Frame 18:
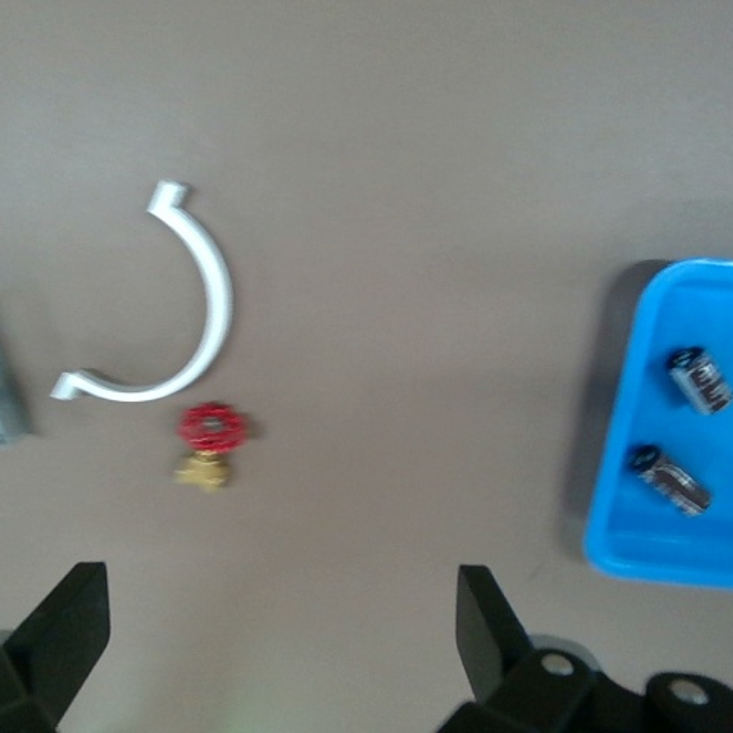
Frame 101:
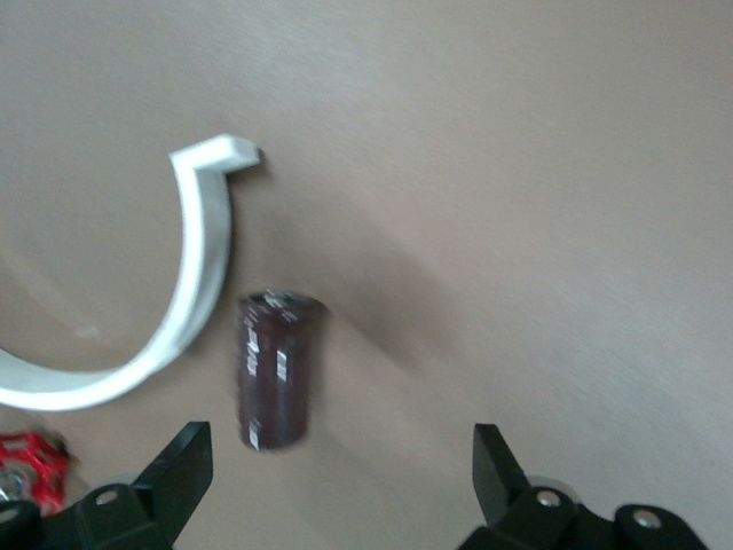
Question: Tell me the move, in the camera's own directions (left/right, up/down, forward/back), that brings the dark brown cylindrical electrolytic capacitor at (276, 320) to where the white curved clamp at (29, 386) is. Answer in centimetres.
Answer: left by 11.9; down by 3.3; forward by 3.1

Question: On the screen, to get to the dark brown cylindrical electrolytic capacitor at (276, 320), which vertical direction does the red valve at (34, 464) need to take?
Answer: up

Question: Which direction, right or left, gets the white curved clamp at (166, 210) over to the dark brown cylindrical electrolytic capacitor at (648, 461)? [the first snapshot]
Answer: right

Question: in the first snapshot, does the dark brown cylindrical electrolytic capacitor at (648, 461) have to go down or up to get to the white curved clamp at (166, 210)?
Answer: up

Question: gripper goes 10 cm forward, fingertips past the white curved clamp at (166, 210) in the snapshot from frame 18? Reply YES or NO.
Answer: NO.

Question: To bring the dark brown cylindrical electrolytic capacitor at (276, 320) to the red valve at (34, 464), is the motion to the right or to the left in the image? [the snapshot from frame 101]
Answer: left

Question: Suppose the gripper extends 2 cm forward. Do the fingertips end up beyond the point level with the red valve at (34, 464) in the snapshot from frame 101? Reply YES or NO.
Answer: NO.

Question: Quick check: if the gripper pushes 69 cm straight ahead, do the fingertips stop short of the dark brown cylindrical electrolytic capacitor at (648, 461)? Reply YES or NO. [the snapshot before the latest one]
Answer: NO.

